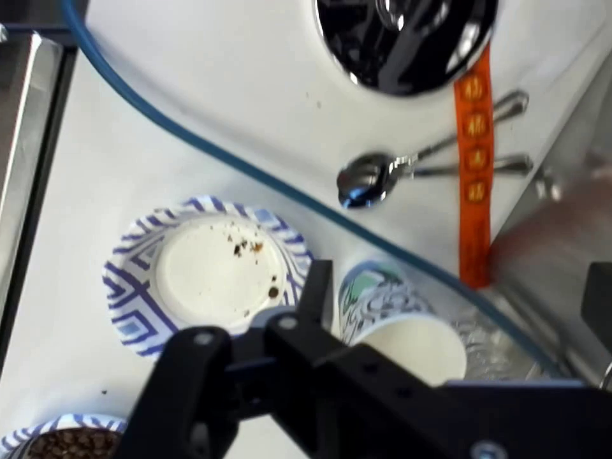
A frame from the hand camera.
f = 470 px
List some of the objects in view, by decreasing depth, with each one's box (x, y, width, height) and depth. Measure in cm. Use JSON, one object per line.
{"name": "metal spoon", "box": [339, 153, 194, 55], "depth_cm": 39.7}
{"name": "patterned paper plate", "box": [103, 196, 209, 162], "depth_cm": 36.8}
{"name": "metal spoon", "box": [337, 90, 192, 118], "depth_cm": 34.7}
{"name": "black round lid", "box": [316, 0, 183, 96], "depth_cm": 32.2}

